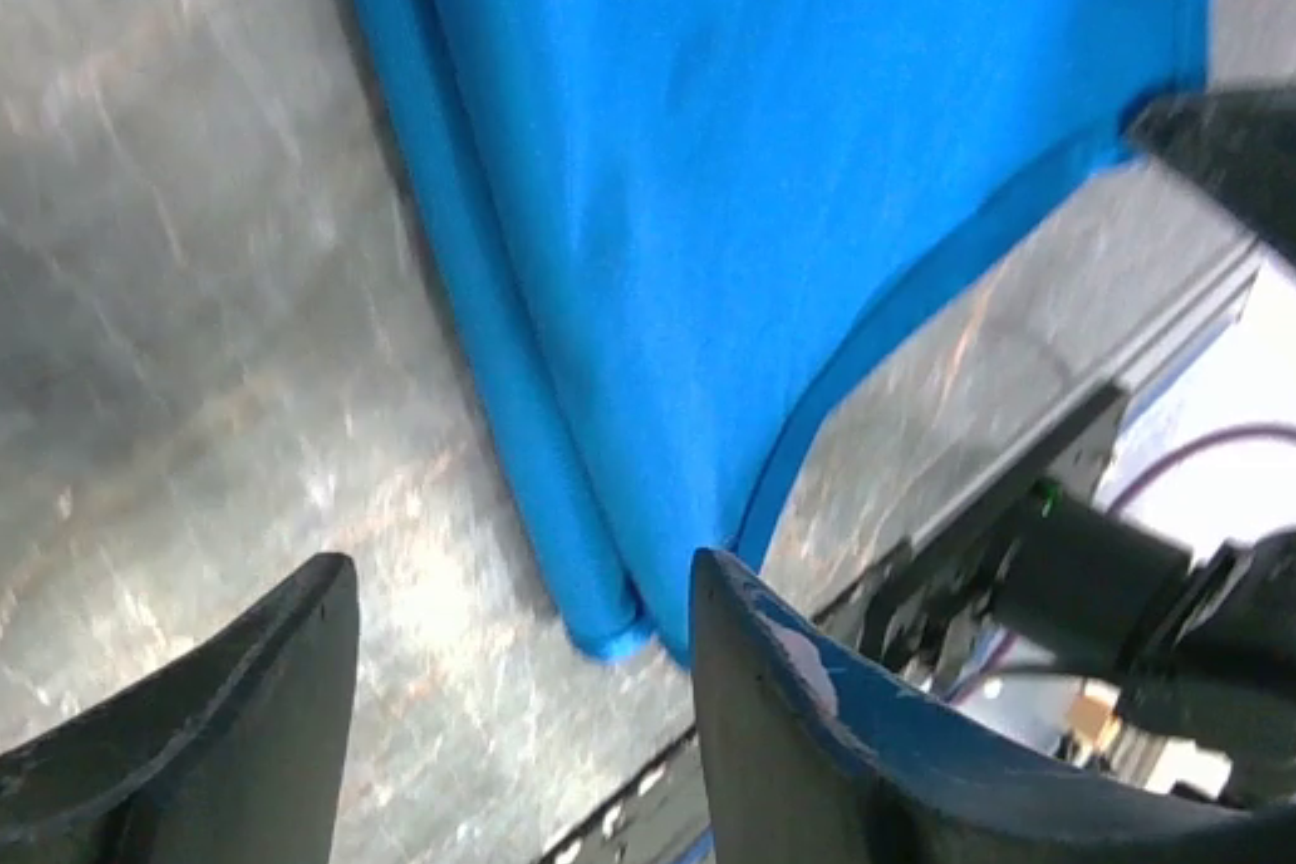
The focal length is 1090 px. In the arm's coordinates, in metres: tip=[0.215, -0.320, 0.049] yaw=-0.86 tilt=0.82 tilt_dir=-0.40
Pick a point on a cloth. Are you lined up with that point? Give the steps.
Cloth: at (769, 56)
Going straight down, the gripper lands at: (349, 464)
Offset right in the image ≈ 0.099 m
Offset up in the image ≈ 0.048 m
Image right, in the arm's axes = (cos(yaw), sin(yaw)) = (cos(-0.86), sin(-0.86)) = (0.652, -0.758)
Image up, in the arm's axes = (-sin(yaw), cos(yaw)) = (0.758, 0.652)
Move = offset right × image right + offset up × image up = 0.099 × (0.652, -0.758) + 0.048 × (0.758, 0.652) = (0.101, -0.044) m
Goal = tip + move = (0.215, -0.320) + (0.101, -0.044) = (0.316, -0.364) m
Distance to move = √(0.101² + (-0.044)²) = 0.110 m
Lined up (within 0.02 m)? 0.110 ≥ 0.02, so no
